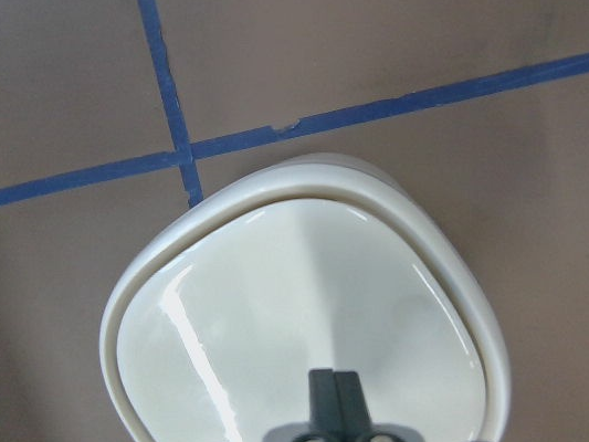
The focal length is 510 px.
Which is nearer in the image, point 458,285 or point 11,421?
point 458,285

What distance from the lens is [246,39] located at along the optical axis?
0.915 feet

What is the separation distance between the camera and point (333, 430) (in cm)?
12.3

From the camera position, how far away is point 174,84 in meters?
0.289

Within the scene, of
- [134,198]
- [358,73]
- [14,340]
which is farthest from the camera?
[14,340]

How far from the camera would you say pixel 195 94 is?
0.289 m

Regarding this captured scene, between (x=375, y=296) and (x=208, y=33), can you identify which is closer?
(x=375, y=296)

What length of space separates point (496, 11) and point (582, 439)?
252 millimetres

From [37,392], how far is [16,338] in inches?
1.58

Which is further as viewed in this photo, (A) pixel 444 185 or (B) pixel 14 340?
(B) pixel 14 340

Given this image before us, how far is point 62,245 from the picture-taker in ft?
1.047

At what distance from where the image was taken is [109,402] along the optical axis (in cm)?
34.0

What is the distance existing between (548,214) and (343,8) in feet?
0.519

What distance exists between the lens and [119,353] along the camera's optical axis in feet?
0.587

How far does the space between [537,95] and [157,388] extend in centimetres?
23.2

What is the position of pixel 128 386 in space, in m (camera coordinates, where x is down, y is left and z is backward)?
(0.059, 0.059, -0.182)

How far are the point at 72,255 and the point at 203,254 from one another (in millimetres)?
190

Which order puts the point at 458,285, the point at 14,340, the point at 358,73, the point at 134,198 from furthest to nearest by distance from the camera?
the point at 14,340
the point at 134,198
the point at 358,73
the point at 458,285

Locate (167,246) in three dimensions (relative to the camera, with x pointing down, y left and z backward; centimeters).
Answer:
(0.9, 4.2, -17.0)

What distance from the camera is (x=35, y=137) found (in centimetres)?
30.6

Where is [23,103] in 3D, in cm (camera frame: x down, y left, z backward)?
(-7.0, 16.0, -30.2)

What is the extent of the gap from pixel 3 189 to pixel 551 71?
32.3cm

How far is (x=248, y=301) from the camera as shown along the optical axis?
0.554 feet
